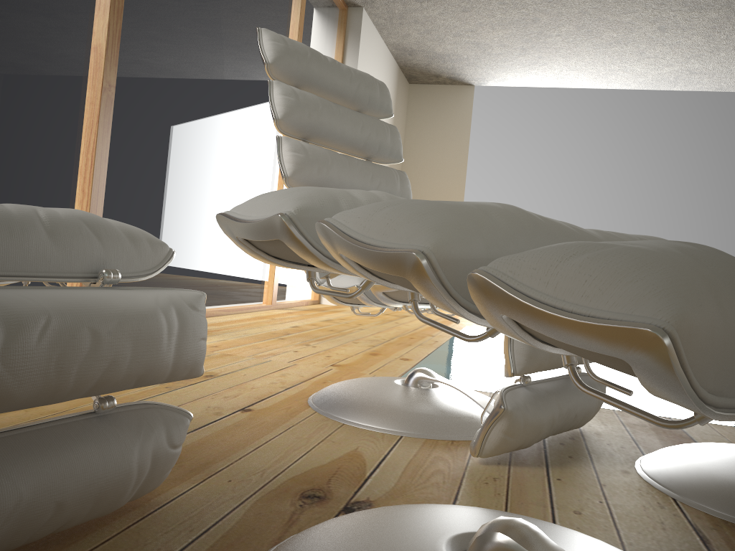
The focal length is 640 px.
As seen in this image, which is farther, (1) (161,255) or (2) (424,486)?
(2) (424,486)

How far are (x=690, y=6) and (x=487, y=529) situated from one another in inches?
197

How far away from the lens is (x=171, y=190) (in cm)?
297

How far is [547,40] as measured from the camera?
5535mm

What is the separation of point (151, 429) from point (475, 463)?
65 centimetres

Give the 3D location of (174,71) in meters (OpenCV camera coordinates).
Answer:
(-0.88, -0.84, 2.90)

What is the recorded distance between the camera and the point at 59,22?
7.20 ft

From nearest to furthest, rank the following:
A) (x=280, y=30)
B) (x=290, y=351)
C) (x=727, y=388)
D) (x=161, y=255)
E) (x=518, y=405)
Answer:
1. (x=727, y=388)
2. (x=161, y=255)
3. (x=518, y=405)
4. (x=290, y=351)
5. (x=280, y=30)

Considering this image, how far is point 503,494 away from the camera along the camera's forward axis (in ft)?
3.49

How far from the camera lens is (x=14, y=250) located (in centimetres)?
70

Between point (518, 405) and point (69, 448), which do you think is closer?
point (69, 448)

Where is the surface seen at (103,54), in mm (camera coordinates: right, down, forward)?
(-1002, -767, 2411)

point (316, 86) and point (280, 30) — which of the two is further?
point (280, 30)

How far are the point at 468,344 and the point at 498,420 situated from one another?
212 centimetres

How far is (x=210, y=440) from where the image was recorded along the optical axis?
3.95 feet

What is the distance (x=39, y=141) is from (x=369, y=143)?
3.76 ft

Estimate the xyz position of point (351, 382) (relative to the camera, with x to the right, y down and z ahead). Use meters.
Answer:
(-0.04, 0.33, 1.65)

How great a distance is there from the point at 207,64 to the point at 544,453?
258 cm

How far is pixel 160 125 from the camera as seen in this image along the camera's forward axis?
2.83 metres

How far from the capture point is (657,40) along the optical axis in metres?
5.30

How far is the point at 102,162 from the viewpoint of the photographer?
2.45m

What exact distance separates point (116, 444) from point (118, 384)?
9 cm

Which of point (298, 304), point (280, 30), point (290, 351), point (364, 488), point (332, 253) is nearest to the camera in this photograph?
point (332, 253)
